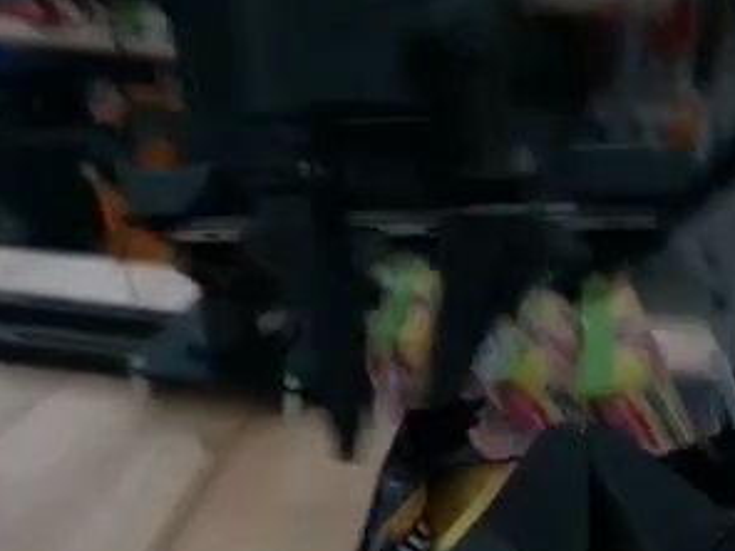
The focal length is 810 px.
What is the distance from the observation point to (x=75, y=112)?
291.8cm

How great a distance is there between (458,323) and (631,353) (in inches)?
6.77

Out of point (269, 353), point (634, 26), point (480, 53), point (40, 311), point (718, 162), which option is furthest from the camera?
point (634, 26)

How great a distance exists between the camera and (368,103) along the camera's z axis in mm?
229

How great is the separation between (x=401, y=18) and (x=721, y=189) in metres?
0.30

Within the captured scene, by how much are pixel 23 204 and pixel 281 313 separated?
2.29 metres

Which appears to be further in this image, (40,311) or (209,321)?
(40,311)

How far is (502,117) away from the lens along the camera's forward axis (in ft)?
0.83

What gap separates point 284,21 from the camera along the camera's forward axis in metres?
0.23

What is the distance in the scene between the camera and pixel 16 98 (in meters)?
2.85

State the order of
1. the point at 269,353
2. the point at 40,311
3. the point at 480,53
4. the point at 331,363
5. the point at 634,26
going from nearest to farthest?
the point at 480,53 < the point at 331,363 < the point at 269,353 < the point at 40,311 < the point at 634,26

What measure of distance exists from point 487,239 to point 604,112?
2318 millimetres

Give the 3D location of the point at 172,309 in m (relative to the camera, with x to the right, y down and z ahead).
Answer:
(-0.151, 0.028, 0.677)

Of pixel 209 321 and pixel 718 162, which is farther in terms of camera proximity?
pixel 209 321

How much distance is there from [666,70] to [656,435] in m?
2.29

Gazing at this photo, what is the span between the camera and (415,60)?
220mm

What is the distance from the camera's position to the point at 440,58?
8.64 inches

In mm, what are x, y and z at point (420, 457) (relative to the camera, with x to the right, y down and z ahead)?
(17, 57, 249)

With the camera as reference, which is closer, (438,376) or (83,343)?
(438,376)

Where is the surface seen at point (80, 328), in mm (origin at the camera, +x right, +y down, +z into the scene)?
(-209, 41, 644)

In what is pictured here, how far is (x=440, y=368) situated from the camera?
0.26m

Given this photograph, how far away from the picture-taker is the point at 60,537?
456mm

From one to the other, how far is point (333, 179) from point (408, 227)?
2.8 centimetres
